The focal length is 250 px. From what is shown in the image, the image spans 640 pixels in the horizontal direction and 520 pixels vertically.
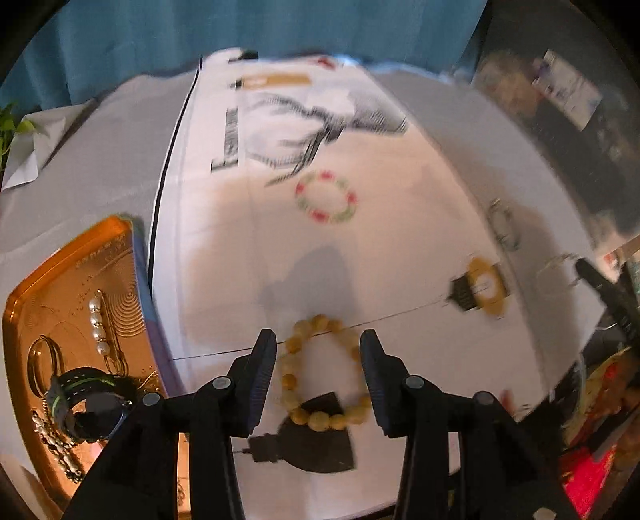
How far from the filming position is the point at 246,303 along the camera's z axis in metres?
0.15

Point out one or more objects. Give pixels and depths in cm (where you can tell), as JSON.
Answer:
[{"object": "copper tray", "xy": [68, 288]}, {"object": "white runner", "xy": [399, 249], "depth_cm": 18.4}]

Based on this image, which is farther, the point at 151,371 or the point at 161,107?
the point at 161,107

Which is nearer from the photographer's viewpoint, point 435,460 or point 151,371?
point 435,460

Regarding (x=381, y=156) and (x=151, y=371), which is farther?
(x=381, y=156)

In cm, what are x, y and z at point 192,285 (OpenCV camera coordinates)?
(-8.8, 1.0, 15.6)

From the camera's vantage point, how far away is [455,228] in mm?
201

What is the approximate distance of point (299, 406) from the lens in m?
0.13

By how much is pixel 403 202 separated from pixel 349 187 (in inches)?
1.96

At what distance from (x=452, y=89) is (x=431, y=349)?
569 millimetres

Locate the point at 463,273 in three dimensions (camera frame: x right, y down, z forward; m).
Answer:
(0.121, 0.002, 0.182)

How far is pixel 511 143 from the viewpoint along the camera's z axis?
313 millimetres

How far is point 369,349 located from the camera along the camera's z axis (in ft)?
0.30

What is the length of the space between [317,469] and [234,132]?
31.1 centimetres

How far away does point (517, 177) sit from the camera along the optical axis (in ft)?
0.87

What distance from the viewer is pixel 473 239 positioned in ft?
0.65

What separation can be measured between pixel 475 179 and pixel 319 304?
246mm

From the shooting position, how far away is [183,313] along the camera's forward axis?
0.15 meters
